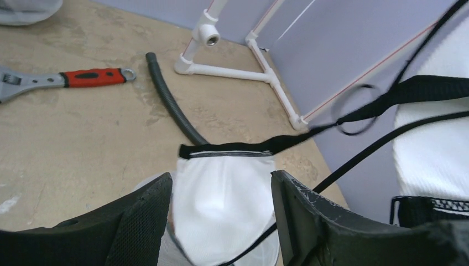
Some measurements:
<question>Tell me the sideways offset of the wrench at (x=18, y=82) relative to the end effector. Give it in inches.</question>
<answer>From here, 13.0 inches left.</answer>
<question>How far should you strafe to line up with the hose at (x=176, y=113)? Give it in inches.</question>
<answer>Roughly 4.8 inches left for the hose at (x=176, y=113).</answer>
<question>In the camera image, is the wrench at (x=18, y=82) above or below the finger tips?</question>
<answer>The wrench at (x=18, y=82) appears above the finger tips in the camera image.</answer>
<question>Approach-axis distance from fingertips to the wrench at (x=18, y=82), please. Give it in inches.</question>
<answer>The wrench at (x=18, y=82) is 8.7 inches ahead.</answer>
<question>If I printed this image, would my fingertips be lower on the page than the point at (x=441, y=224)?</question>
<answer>No.</answer>
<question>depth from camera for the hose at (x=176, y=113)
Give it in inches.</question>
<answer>It's 19.7 inches away.</answer>
